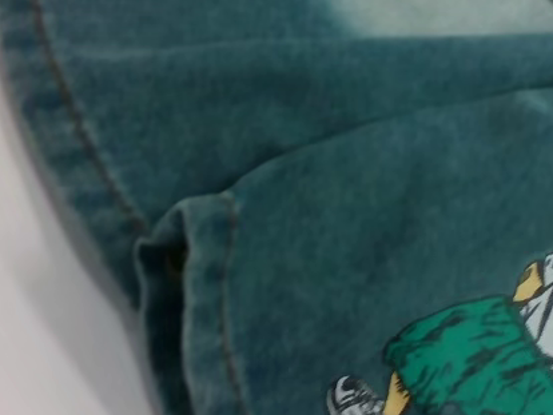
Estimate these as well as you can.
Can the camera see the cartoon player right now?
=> Yes.
